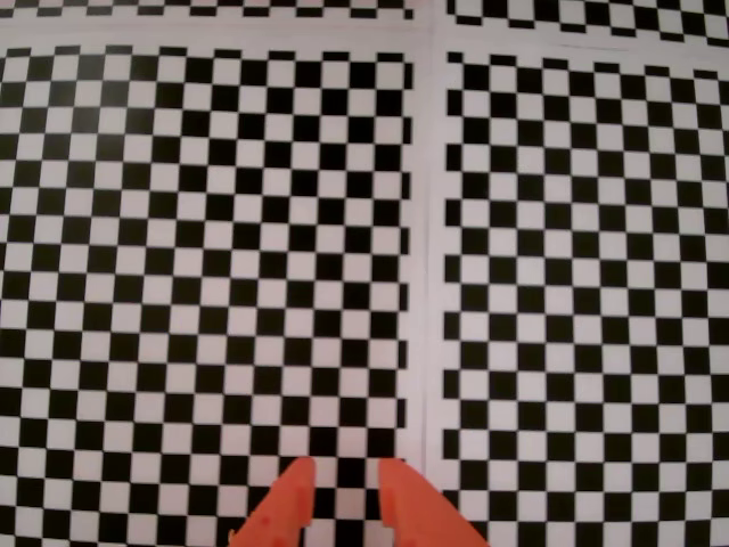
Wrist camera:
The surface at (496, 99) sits 9.5 cm from the camera.
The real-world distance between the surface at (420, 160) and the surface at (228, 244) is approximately 4.9 cm.
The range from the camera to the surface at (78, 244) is 9.0 cm.
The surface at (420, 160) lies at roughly 9.4 cm from the camera.
